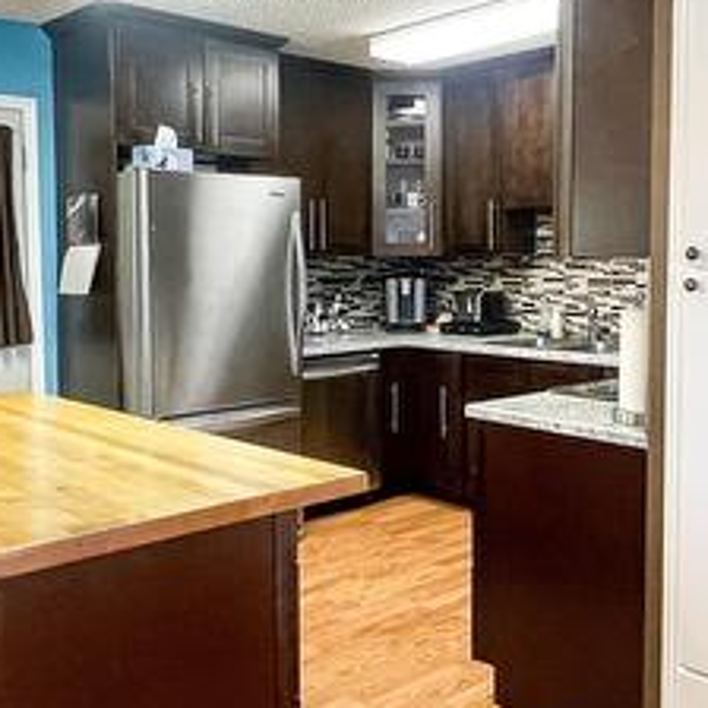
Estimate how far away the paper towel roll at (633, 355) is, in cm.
231.6
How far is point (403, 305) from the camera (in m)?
5.32
